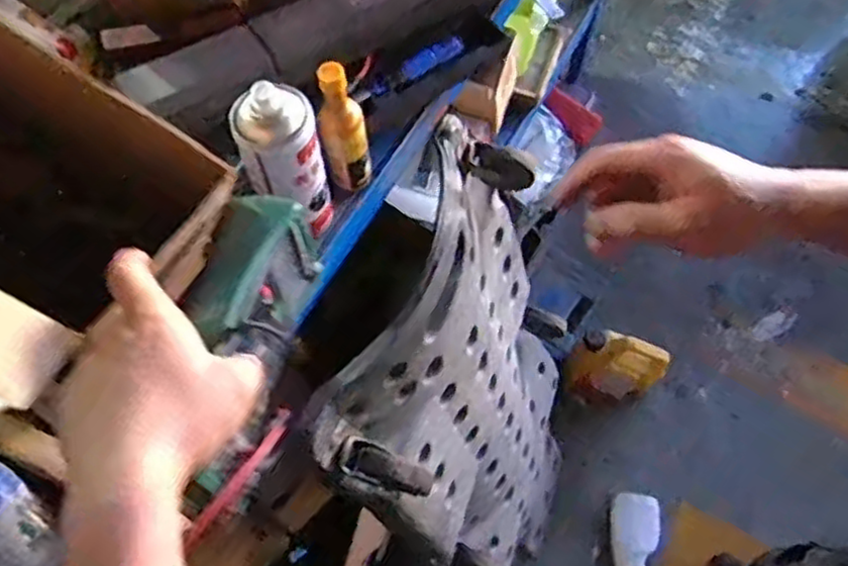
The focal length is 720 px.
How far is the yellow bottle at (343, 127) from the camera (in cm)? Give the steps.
Endpoints: (330, 60), (352, 193)
Actual span ≈ 12.5 cm
Span in the image = √((352 - 330)² + (193 - 60)²) = 135 px
Distance from the camera = focal length · actual span / span in the image = 720 · 12.5 / 135 = 66.7 cm
